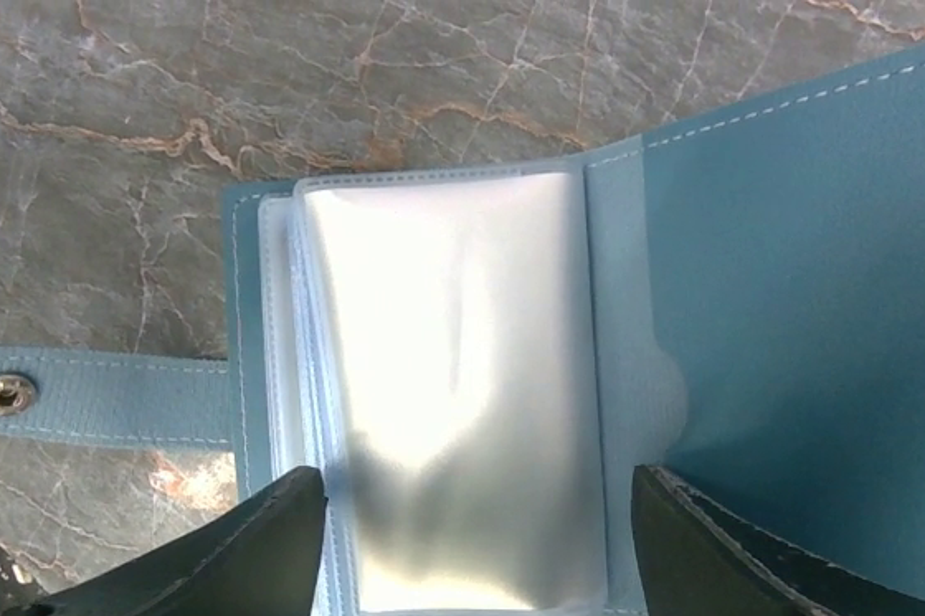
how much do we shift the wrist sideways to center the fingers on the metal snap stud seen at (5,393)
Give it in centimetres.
Left by 9.4 centimeters.

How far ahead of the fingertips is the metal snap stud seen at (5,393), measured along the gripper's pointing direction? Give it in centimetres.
0.9 centimeters.

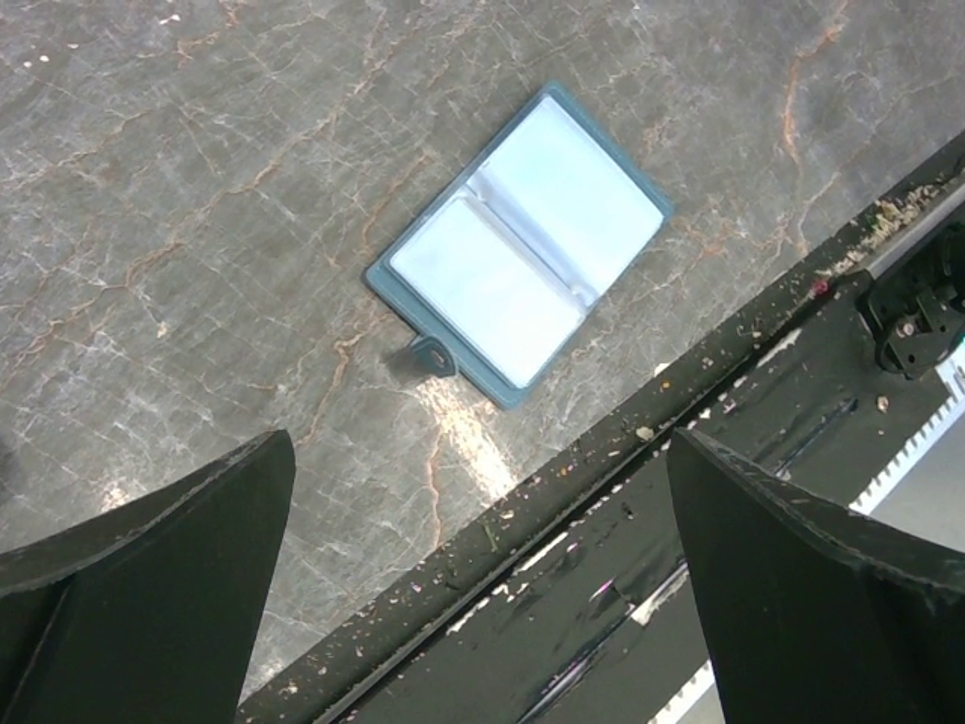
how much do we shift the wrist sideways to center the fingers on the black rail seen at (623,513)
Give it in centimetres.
Right by 7.8 centimeters.

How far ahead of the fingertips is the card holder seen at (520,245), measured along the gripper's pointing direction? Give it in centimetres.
18.9 centimeters.

